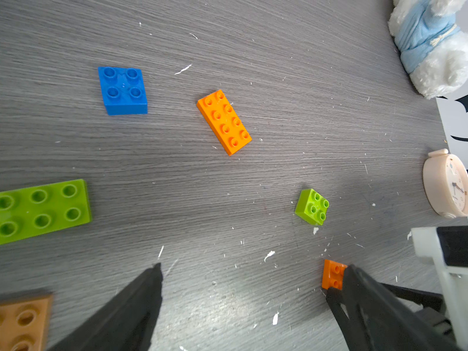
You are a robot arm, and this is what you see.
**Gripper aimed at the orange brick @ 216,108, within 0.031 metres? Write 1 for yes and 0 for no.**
0

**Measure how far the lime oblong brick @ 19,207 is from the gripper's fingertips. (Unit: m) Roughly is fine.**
about 0.16 metres

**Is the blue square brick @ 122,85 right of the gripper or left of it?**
left

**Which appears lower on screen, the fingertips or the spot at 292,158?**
the fingertips

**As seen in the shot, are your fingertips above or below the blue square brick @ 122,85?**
below

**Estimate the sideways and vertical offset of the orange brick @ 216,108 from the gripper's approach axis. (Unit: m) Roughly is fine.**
left 0.04 metres, then up 0.05 metres

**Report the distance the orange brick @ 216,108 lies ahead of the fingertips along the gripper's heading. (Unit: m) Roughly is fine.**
about 0.16 metres

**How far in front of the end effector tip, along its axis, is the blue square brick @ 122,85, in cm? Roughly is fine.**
about 11 centimetres

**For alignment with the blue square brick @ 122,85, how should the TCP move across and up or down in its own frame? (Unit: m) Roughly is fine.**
left 0.11 metres, then up 0.07 metres

